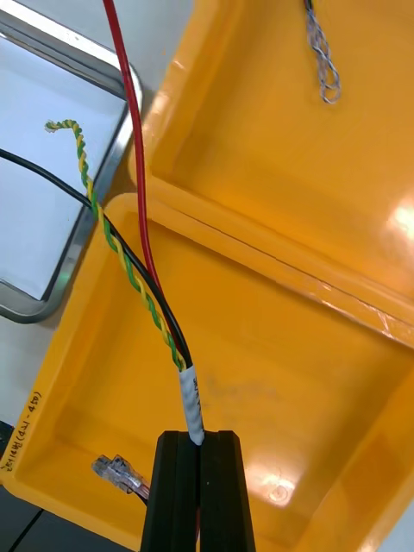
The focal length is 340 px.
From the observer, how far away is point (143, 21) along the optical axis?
299mm

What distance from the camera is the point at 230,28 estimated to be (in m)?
0.29

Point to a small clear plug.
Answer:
(116, 472)

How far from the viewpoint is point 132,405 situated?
363 millimetres

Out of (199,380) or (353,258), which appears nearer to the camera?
(353,258)

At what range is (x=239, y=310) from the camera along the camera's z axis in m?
0.34

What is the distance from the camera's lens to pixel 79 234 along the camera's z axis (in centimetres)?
32.4

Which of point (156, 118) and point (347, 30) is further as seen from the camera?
point (347, 30)

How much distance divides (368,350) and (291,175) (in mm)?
188

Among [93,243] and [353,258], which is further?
[353,258]

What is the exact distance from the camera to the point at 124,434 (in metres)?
0.37

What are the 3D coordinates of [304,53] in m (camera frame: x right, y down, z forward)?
(0.091, -0.194, 0.293)

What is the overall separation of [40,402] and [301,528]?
1.040ft

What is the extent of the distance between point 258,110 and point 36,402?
32.5cm

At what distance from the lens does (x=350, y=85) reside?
0.967 ft

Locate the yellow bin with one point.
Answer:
(285, 344)

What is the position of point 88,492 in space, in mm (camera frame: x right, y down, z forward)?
(-111, 217, 337)

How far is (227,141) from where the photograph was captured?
31.0 centimetres

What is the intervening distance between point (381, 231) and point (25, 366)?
389 millimetres
